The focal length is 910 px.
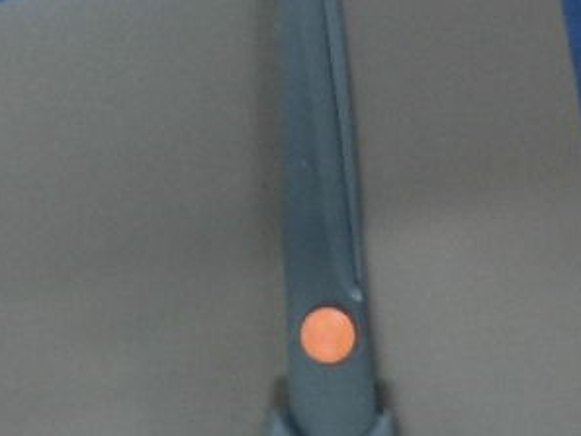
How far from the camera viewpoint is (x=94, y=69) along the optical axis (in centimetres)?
17.3

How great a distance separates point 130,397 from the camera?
17.5 centimetres

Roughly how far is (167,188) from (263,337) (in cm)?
3.3

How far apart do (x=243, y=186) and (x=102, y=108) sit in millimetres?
30

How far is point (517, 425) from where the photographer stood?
168mm

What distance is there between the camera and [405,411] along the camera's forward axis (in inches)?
6.69

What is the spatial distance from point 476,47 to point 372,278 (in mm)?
46

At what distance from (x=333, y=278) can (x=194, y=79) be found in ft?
0.15

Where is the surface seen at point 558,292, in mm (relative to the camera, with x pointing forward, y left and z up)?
(166, -50, -14)

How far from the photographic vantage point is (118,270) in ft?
0.57

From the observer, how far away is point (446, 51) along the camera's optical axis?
0.17 meters

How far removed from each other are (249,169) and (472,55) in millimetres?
45

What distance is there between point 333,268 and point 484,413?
4.0 cm

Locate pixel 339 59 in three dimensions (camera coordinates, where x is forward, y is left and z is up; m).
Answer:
(0.166, -0.009, 0.028)

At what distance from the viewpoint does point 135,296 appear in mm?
174

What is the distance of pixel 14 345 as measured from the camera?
0.579 feet

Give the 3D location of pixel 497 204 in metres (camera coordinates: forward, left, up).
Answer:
(0.166, -0.038, 0.003)

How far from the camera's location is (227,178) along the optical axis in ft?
0.56
